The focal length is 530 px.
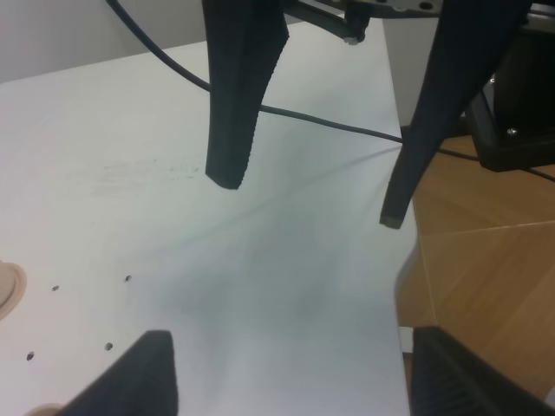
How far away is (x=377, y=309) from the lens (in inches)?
12.78

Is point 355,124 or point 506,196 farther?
point 506,196

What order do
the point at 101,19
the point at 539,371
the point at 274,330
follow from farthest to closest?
the point at 539,371 → the point at 101,19 → the point at 274,330

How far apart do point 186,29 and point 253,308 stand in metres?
0.495

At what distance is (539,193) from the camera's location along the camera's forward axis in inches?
53.86

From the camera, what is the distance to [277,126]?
1.521 ft

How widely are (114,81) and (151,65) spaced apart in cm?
4.4

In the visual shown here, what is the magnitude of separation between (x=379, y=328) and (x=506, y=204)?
1.189 metres

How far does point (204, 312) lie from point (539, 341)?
1.015 metres

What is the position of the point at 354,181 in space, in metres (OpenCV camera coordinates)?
(0.059, -0.019, 0.400)

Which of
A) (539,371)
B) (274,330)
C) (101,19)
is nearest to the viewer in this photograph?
(274,330)

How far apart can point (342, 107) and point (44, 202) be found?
28.2 cm

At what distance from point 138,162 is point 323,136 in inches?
6.74

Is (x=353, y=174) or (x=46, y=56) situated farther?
(x=46, y=56)

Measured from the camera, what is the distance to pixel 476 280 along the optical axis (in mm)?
1270

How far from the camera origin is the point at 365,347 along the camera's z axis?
311 millimetres

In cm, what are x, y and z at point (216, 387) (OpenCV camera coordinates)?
(-3.6, 10.9, 31.8)

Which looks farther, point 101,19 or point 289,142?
point 101,19

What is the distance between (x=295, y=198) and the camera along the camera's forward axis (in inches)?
15.83

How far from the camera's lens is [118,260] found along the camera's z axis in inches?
16.14

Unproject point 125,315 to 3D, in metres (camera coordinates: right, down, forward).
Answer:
(-0.106, 0.077, 0.374)

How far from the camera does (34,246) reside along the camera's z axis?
0.447m

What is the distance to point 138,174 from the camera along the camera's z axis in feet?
1.548
